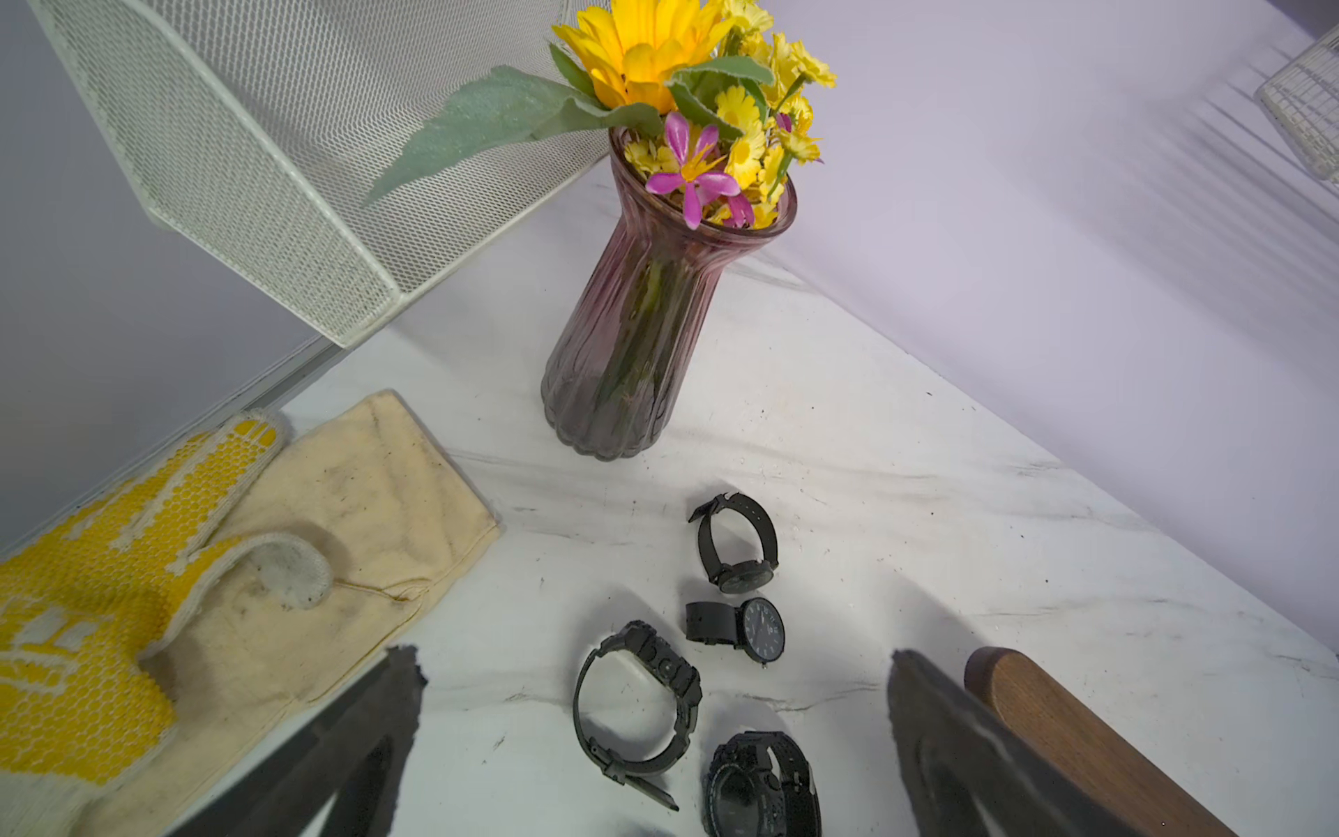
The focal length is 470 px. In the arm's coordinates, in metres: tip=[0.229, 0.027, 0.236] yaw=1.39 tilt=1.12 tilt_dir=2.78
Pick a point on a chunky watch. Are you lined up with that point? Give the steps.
Chunky watch: at (671, 669)
Spot straight below the gripper: (517, 737)
Error right in the image ≈ 0.078 m
Error up in the image ≈ 0.030 m
Image right, in the arm's axes = (cos(yaw), sin(yaw)) = (cos(1.39), sin(1.39)) = (0.180, 0.984)
Image up, in the arm's axes = (-sin(yaw), cos(yaw)) = (-0.984, 0.180)
Move = error right * image right + error up * image up = 0.078 * (0.180, 0.984) + 0.030 * (-0.984, 0.180) = (-0.015, 0.082) m
Goal = tip + move = (0.229, 0.027) + (-0.015, 0.082) = (0.214, 0.109) m
Distance to move = sqrt((-0.015)^2 + 0.082^2) = 0.083 m
Lined up (within 0.02 m)? 0.083 >= 0.02, so no
